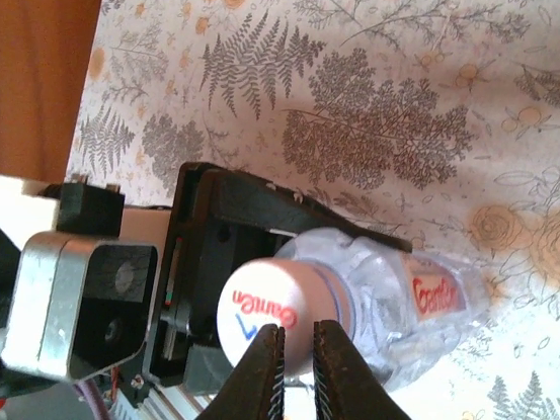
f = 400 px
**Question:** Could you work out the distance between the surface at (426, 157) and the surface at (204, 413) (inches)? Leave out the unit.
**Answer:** 9.4

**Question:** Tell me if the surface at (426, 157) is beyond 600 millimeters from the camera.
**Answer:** No.

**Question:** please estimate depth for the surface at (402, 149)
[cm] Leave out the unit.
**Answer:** 27.1

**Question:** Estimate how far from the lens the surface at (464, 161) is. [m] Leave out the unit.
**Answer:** 0.244

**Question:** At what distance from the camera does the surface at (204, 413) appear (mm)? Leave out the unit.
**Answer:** 56

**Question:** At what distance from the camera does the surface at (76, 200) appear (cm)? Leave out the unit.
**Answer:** 12.5

